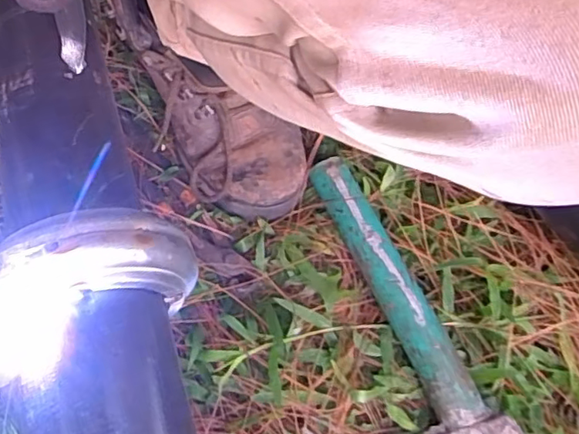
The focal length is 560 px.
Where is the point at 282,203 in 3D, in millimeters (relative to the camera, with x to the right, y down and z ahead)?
(-9, -12, 482)

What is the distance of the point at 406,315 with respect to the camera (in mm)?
444

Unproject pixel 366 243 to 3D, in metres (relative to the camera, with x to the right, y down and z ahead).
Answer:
(0.056, 0.019, 0.462)

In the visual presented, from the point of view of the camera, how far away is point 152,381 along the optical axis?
0.947 feet

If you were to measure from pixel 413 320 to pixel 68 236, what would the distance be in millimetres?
267

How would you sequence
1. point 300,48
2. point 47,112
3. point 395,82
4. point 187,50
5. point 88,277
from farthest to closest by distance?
point 187,50 > point 47,112 > point 88,277 > point 300,48 > point 395,82

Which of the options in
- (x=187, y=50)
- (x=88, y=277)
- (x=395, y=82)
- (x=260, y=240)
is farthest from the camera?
(x=260, y=240)

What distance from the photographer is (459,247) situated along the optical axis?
48.3 centimetres

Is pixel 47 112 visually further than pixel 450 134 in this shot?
Yes

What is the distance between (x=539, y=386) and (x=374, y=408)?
11.5 cm

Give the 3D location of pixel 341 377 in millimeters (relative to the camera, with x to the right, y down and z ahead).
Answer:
(32, 112, 431)

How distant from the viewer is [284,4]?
8.18 inches

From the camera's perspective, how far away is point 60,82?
0.342m

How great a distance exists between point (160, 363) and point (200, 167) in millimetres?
222

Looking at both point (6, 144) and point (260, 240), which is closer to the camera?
point (6, 144)

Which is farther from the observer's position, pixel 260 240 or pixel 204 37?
pixel 260 240

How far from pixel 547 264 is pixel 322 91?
0.310 metres

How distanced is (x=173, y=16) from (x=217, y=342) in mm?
235

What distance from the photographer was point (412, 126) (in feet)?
0.684

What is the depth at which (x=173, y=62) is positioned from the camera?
43.0cm

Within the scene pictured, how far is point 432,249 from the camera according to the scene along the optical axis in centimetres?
48.5

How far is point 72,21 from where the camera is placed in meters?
0.320

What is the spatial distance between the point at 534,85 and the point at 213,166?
0.335 metres
